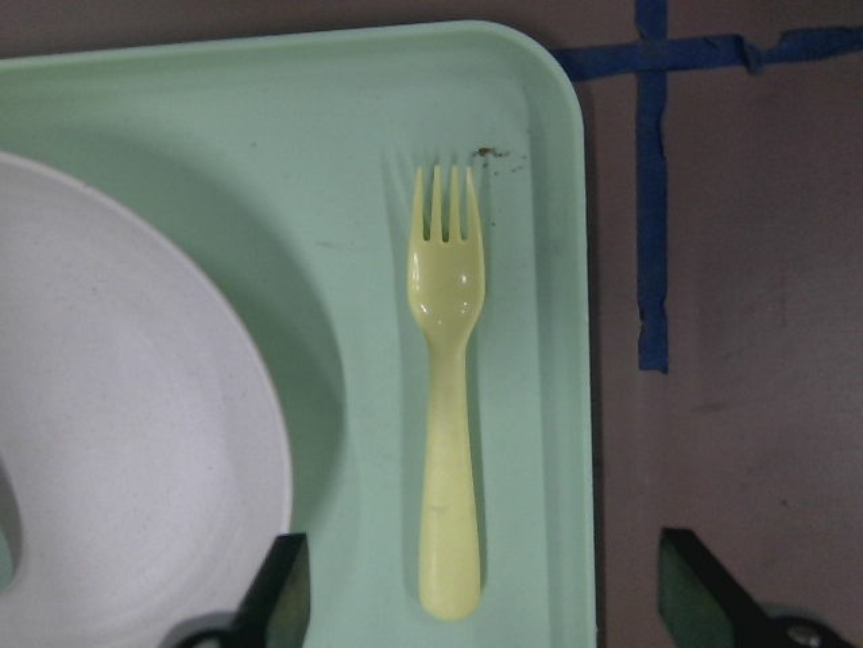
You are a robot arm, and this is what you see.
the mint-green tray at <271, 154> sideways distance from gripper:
6cm left.
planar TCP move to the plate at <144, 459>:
11cm left / 1cm up.
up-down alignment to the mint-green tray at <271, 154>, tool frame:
11cm up.
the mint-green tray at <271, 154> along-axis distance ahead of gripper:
5cm.
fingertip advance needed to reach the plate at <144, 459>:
6cm.
